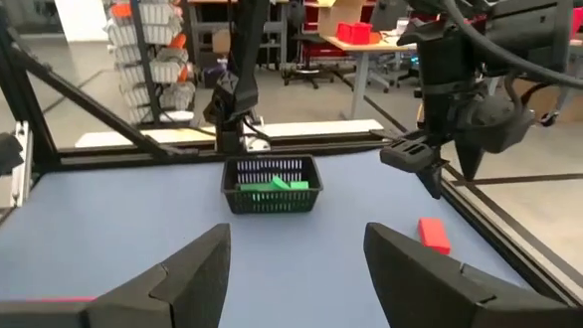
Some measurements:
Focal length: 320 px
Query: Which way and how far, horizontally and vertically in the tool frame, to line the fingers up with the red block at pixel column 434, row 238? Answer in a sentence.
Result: Move 21.4cm right and 16.7cm down.
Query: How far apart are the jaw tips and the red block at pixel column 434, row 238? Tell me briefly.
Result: Approximately 38.9cm.
